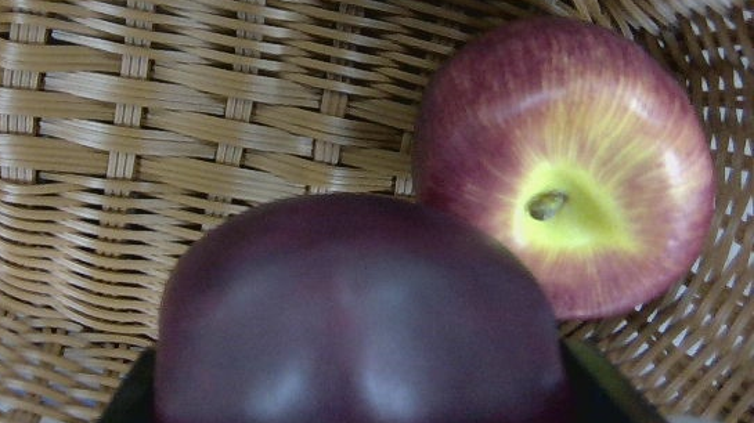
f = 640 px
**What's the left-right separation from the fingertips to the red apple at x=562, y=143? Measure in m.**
The left/right gap between the gripper fingers and the red apple at x=562, y=143 measures 0.05 m to the right.

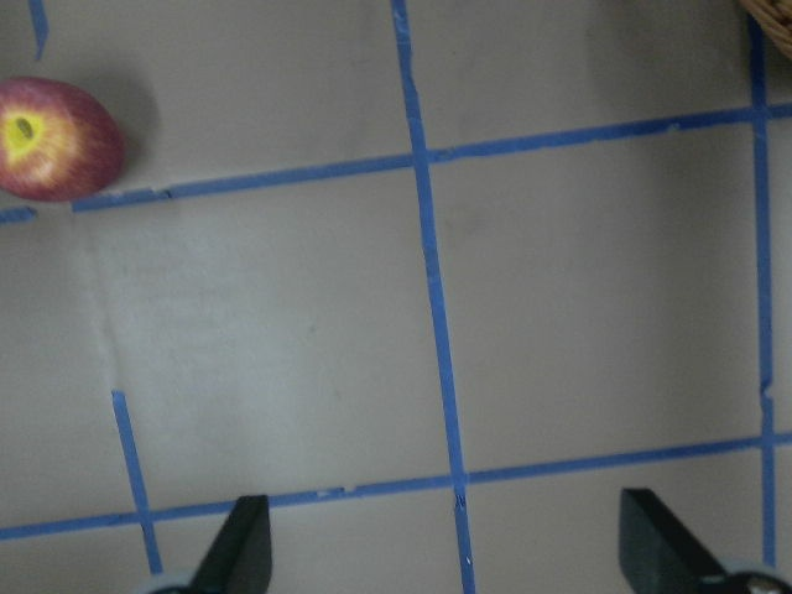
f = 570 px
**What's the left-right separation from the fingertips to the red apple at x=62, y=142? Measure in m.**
The left/right gap between the gripper fingers and the red apple at x=62, y=142 measures 0.21 m to the left.

